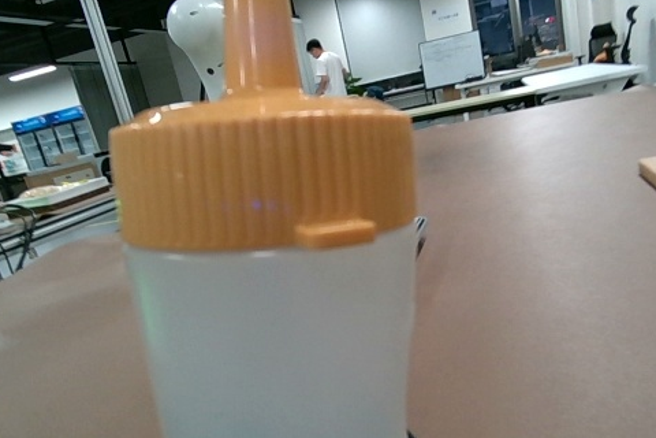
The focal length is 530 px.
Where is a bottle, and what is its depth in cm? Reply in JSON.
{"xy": [268, 204], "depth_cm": 7.0}
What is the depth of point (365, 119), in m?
0.075
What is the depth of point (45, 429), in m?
0.333
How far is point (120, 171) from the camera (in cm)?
7.5
